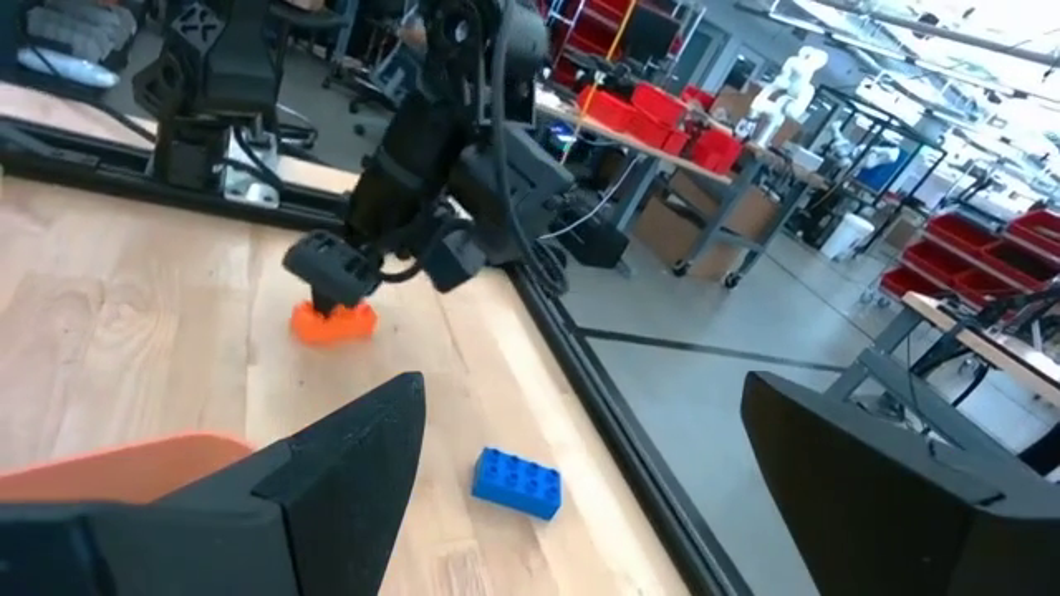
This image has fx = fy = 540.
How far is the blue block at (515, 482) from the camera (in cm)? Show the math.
True size ~ 6.4 cm
Edges: (476, 469), (560, 498)
Apparent size = sqrt((560 - 476)**2 + (498 - 469)**2) = 89 px
Depth = focal length * true size / apparent size = 540 * 6.4 / 89 = 38.8 cm
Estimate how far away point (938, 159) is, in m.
4.645
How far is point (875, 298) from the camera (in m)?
4.927
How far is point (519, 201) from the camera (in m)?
0.342
